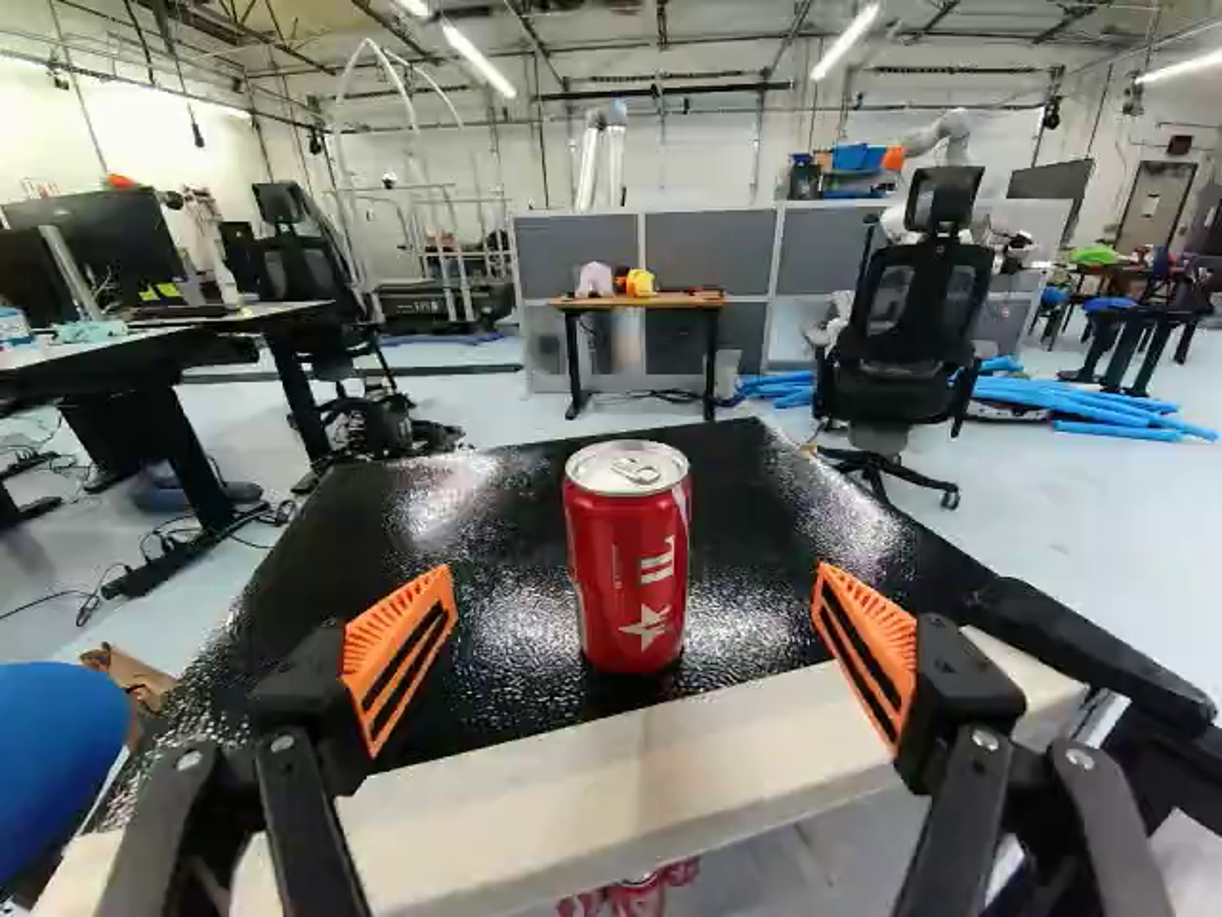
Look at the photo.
**Question:** will need to grip the red can @ x=625, y=486, how wide is it
Use cm. Return JSON.
**Answer:** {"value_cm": 5.3}

**Question:** Give me a length estimate for the red can @ x=625, y=486. Use cm. Return JSON.
**Answer:** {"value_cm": 11.1}

**Question:** Tell me the distance from the viewpoint to the red can @ x=625, y=486. Use cm. Return JSON.
**Answer:** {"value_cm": 18.5}

